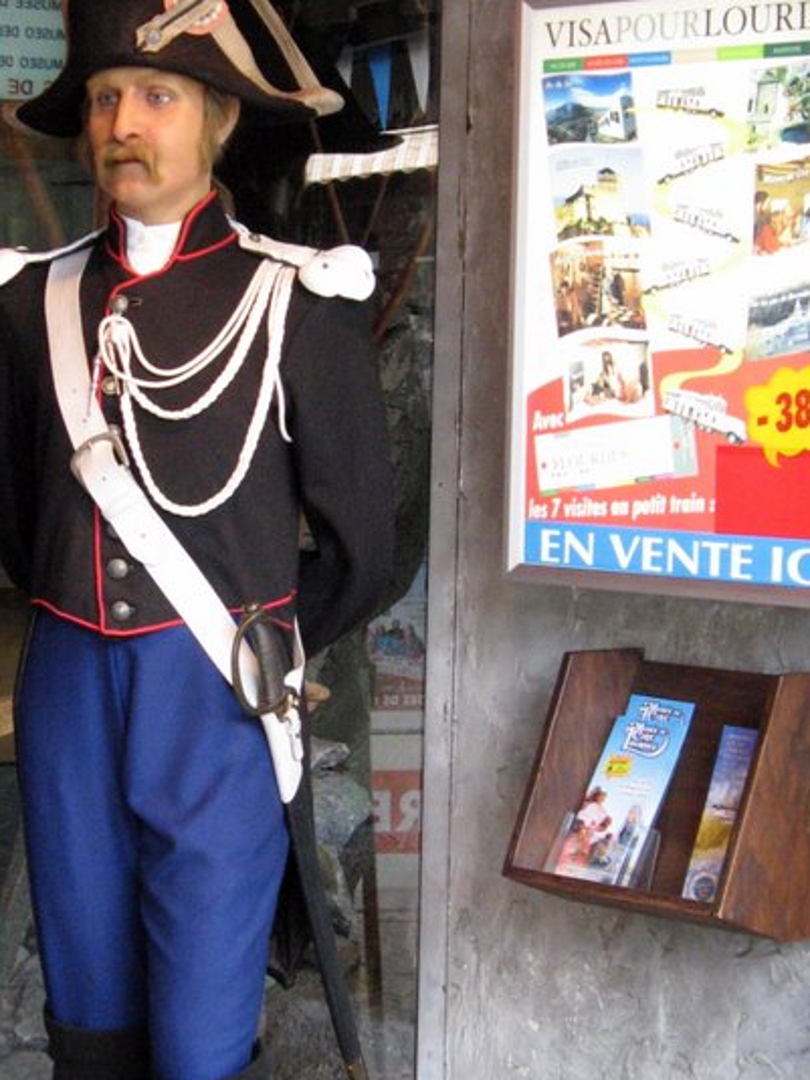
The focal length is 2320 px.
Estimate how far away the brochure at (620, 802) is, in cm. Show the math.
Edges: (661, 697), (589, 883)
Real span ≈ 26.0 cm
Apparent span = sqrt((661 - 589)^2 + (883 - 697)^2) = 199 px
Depth = focal length * real span / apparent span = 2320 * 26.0 / 199 = 303.1 cm
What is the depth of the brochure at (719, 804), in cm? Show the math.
Edges: (742, 726), (697, 905)
Real span ≈ 23.1 cm
Apparent span = sqrt((742 - 697)^2 + (905 - 726)^2) = 185 px
Depth = focal length * real span / apparent span = 2320 * 23.1 / 185 = 289.7 cm
